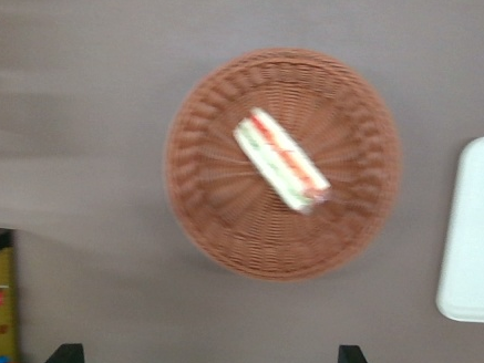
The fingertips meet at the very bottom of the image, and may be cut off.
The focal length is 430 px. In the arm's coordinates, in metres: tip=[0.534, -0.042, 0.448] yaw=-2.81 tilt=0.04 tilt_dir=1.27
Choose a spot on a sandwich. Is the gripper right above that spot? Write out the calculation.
Sandwich: at (282, 159)
Where the gripper would land: (244, 187)
Error right in the picture ≈ 0.047 m
Error up in the picture ≈ 0.044 m
Picture right, in the arm's axes = (cos(yaw), sin(yaw)) = (cos(-2.81), sin(-2.81)) = (-0.946, -0.326)
Picture up, in the arm's axes = (-sin(yaw), cos(yaw)) = (0.326, -0.946)
Move = error right × picture right + error up × picture up = 0.047 × (-0.946, -0.326) + 0.044 × (0.326, -0.946) = (-0.030, -0.057) m
Goal = tip + move = (0.534, -0.042) + (-0.030, -0.057) = (0.504, -0.099) m
Distance to move = √((-0.030)² + (-0.057)²) = 0.064 m
Lined up (within 0.02 m)? 0.064 ≥ 0.02, so no
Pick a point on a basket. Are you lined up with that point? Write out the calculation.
Basket: at (223, 242)
Where the gripper would land: (244, 187)
Error right in the picture ≈ -0.030 m
Error up in the picture ≈ -0.073 m
Picture right, in the arm's axes = (cos(yaw), sin(yaw)) = (cos(-2.81), sin(-2.81)) = (-0.946, -0.326)
Picture up, in the arm's axes = (-sin(yaw), cos(yaw)) = (0.326, -0.946)
Move = error right × picture right + error up × picture up = -0.030 × (-0.946, -0.326) + (-0.073) × (0.326, -0.946) = (0.005, 0.079) m
Goal = tip + move = (0.534, -0.042) + (0.005, 0.079) = (0.539, 0.037) m
Distance to move = √(0.005² + 0.079²) = 0.079 m
Lined up (within 0.02 m)? 0.079 ≥ 0.02, so no
